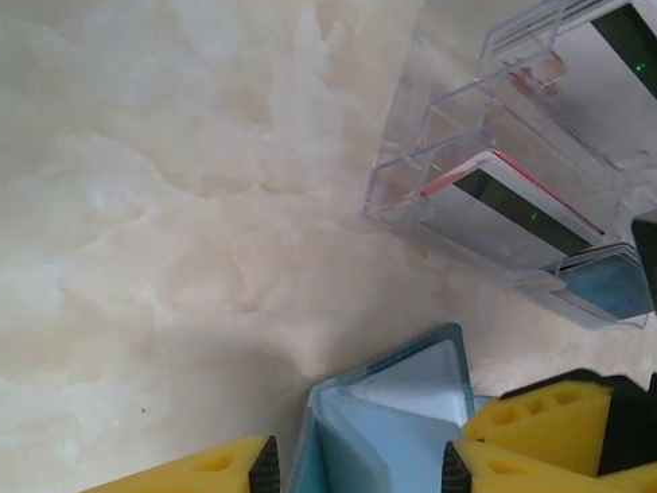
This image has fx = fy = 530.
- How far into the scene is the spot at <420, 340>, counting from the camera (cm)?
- 24.0 cm.
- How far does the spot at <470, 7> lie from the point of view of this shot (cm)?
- 25.5 cm.
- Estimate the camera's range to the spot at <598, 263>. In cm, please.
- 24.7 cm.
